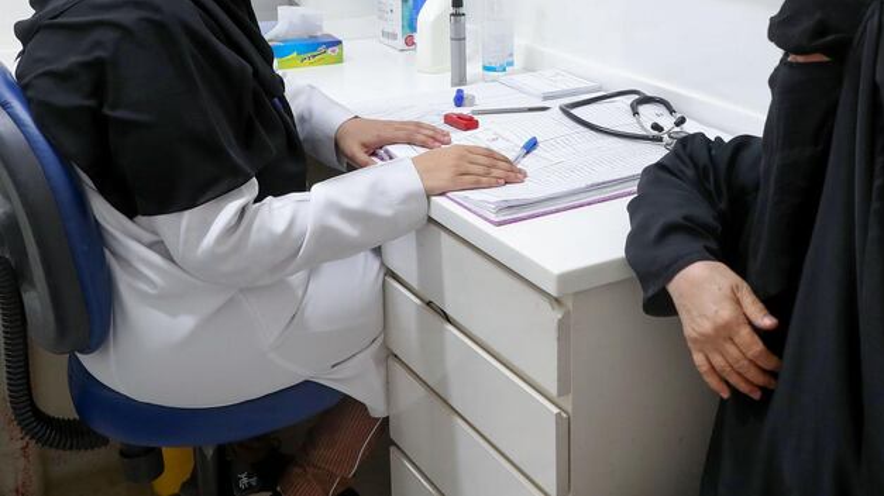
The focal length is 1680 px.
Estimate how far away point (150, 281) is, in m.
2.139
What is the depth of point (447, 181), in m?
2.191
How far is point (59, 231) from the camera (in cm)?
203.6
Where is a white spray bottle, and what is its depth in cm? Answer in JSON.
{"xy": [434, 17], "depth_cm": 282.9}
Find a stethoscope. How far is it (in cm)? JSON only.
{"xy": [635, 104], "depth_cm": 252.0}
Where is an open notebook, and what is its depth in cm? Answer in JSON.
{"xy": [551, 162], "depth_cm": 229.5}
